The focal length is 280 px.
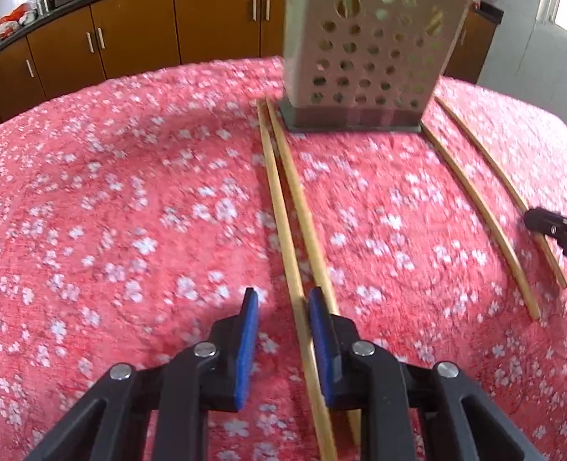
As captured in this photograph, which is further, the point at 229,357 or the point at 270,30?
the point at 270,30

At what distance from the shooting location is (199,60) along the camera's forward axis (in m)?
1.106

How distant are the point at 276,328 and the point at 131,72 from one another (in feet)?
4.628

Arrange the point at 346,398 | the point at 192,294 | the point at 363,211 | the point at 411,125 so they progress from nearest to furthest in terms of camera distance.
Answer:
the point at 346,398 → the point at 192,294 → the point at 363,211 → the point at 411,125

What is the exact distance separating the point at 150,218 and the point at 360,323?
0.436ft

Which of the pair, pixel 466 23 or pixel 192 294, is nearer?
pixel 192 294

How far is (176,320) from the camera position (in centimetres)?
12.3

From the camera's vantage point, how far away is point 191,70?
0.928 ft

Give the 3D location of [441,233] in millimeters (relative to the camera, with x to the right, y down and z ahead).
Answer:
(104, 2, 163)

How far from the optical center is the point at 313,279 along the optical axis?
0.141 m

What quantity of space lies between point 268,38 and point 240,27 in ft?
0.493

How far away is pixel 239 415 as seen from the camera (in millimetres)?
100

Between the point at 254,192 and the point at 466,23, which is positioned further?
the point at 466,23

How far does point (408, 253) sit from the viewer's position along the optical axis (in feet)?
0.501

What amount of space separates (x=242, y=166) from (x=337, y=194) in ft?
0.219

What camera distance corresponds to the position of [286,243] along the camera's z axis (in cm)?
14.8

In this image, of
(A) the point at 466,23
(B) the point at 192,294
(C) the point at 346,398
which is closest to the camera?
(C) the point at 346,398

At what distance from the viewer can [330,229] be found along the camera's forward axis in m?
0.161

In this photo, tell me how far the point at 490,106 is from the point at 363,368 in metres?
0.460

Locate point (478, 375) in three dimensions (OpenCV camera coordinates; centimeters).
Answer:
(10.6, 7.9, 10.9)

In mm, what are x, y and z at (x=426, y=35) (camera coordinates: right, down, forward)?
(106, -144, 149)

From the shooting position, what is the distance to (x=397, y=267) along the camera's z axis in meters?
0.148

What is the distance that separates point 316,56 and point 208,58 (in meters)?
1.234
